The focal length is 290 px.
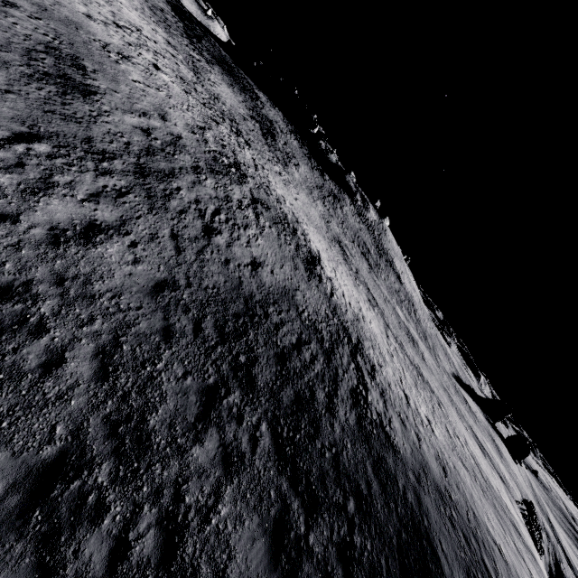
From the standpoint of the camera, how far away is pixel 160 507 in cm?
643

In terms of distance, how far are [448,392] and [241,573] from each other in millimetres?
50455

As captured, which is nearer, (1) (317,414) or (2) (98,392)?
(2) (98,392)

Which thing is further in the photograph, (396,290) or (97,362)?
(396,290)

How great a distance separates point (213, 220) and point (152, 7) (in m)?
45.9

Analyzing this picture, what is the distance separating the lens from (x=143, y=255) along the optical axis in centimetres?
1023

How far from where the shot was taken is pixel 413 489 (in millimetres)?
13641

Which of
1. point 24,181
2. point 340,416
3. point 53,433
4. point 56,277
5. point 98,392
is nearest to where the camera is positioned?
point 53,433

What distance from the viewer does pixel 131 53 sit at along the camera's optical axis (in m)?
19.0

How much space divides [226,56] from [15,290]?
269 feet

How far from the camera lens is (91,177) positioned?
10422 millimetres

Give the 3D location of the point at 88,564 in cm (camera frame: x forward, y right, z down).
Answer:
(520, -360, 497)

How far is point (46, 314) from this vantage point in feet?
23.0

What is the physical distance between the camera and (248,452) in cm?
877

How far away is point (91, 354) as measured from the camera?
23.7ft

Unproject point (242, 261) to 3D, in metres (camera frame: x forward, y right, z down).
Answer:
(14.90, -2.40, -1.42)

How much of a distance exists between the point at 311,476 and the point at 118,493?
6.15 meters

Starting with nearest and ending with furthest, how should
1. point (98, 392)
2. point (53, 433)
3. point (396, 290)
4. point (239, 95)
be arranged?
point (53, 433) < point (98, 392) < point (239, 95) < point (396, 290)

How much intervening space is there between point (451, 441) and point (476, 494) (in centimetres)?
458

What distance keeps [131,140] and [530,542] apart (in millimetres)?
44996

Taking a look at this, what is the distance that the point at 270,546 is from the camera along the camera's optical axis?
7570 mm

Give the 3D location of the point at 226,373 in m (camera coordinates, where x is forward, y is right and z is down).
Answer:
(9.91, -2.15, 2.90)

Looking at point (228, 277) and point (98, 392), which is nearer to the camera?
point (98, 392)
